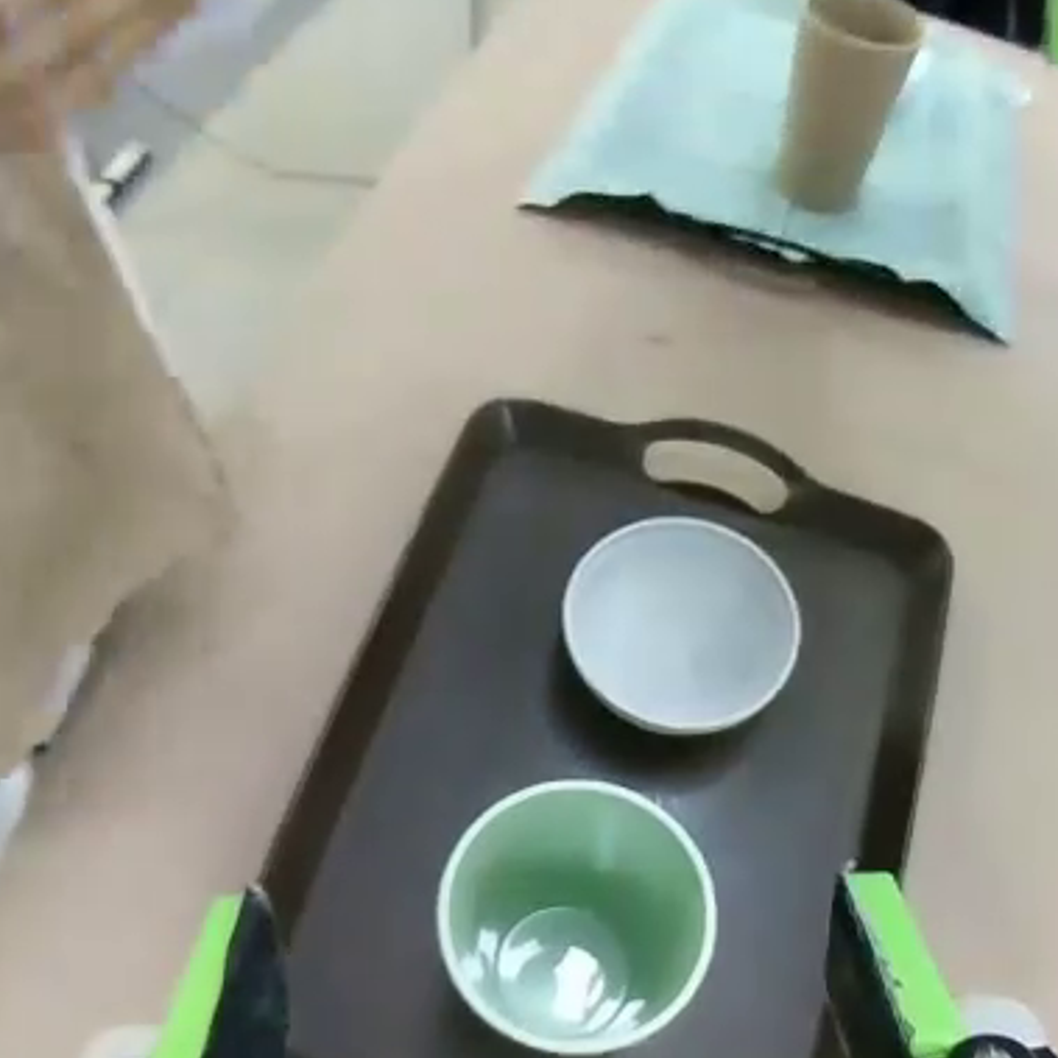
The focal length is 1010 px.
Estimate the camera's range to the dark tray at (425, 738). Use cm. 50.0cm, roughly.
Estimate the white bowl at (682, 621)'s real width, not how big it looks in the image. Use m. About 0.115m, judging by the image.
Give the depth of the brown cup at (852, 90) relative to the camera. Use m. 0.596m.
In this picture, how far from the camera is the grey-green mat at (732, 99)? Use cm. The grey-green mat at (732, 99) sits about 77.1cm away.
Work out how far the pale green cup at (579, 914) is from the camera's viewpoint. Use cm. I'd estimate 45.7cm.
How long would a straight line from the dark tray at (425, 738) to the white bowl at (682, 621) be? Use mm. 145mm
